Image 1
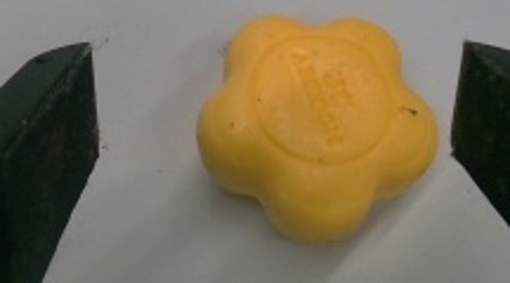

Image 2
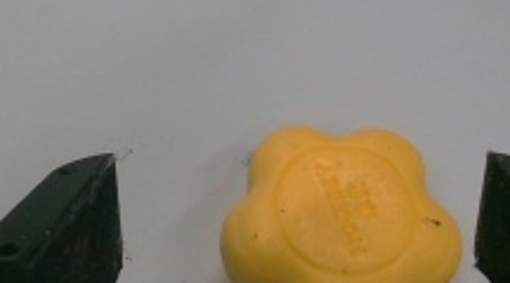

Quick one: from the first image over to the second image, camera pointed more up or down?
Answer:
up
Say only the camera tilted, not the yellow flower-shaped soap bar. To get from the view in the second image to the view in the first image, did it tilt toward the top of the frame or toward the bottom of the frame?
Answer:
toward the bottom of the frame
